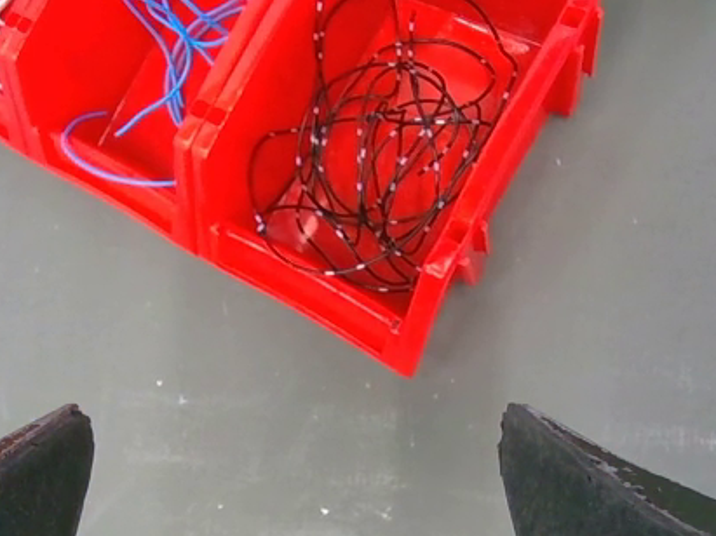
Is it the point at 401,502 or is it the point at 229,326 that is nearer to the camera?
the point at 401,502

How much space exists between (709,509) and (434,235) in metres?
0.244

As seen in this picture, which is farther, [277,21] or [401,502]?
[401,502]

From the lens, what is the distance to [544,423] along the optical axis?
12.9 centimetres

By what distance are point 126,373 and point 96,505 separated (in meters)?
0.073

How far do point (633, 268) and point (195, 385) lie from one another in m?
0.219

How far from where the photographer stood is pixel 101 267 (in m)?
0.381

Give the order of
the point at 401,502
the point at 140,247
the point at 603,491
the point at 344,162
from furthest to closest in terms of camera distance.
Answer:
1. the point at 140,247
2. the point at 344,162
3. the point at 401,502
4. the point at 603,491

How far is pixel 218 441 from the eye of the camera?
34.1 centimetres

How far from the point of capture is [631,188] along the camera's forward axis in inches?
12.54

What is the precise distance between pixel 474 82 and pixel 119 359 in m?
0.235

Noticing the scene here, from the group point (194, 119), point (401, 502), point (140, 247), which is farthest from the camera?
point (140, 247)

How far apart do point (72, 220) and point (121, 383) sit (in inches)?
4.10

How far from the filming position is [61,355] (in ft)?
1.232

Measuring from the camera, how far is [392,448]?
0.319 metres

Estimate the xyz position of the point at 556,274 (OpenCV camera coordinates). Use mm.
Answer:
(90, 3, 318)

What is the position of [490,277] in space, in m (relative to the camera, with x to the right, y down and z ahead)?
(0.062, 0.005, 0.325)

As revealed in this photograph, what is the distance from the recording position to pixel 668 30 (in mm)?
330

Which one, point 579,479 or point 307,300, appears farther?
point 307,300

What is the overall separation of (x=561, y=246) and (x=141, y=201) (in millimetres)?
201

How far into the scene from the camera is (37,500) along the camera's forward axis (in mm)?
111

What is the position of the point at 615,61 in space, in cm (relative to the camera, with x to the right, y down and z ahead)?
(11.9, -9.5, 33.3)

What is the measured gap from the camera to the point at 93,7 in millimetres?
351
